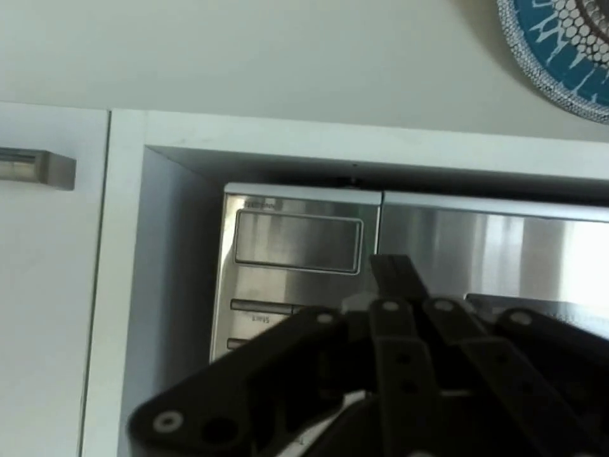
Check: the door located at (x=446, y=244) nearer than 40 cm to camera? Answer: Yes.
